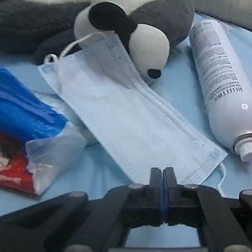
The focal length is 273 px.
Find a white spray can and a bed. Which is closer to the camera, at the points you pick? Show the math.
White spray can: at (224, 91), depth ≈ 26.7 cm
Bed: at (96, 172), depth ≈ 21.3 cm
Comparison: 21.3 < 26.7
Closer: bed
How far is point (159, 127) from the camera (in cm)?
24.9
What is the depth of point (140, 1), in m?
0.305
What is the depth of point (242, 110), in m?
0.248
